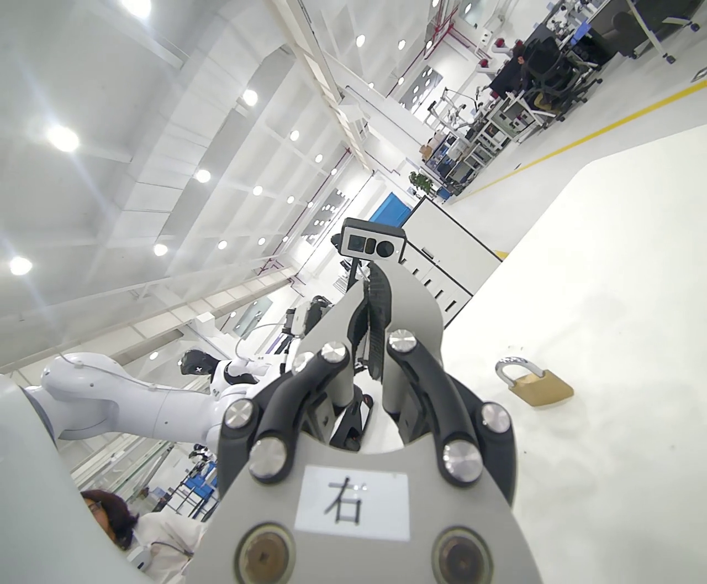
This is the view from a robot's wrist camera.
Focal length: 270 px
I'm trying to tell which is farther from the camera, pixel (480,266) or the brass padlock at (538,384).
pixel (480,266)
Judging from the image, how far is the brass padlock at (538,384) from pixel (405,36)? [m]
about 6.39 m
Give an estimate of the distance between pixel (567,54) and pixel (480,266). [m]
about 3.29 m
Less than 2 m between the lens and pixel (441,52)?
no
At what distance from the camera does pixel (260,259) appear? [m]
about 6.03 m
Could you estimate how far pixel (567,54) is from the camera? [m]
about 3.04 m
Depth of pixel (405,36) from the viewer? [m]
about 4.67 m
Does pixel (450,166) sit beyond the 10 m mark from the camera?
no
